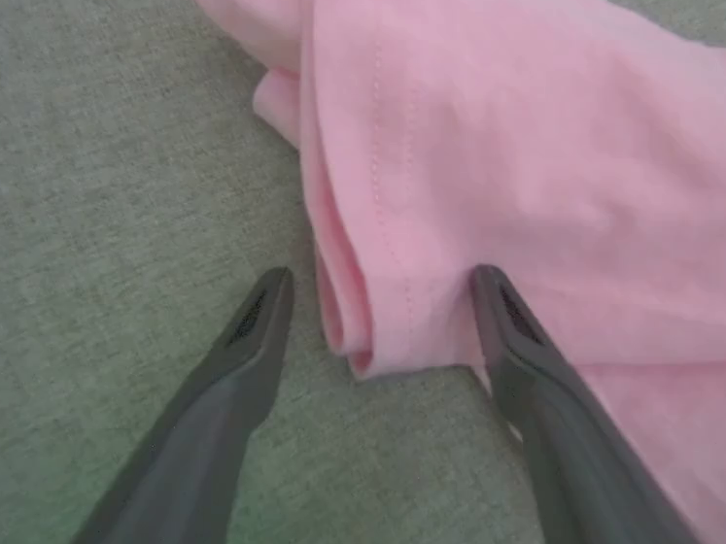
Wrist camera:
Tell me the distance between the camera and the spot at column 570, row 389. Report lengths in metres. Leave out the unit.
0.076
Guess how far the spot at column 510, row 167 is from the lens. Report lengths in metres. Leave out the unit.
0.106
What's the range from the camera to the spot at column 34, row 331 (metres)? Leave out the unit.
0.097
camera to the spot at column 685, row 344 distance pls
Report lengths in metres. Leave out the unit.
0.121
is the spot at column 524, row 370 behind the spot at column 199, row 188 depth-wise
No
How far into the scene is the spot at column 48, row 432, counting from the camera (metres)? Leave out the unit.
0.093
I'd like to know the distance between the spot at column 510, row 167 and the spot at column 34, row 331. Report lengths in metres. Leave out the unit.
0.106
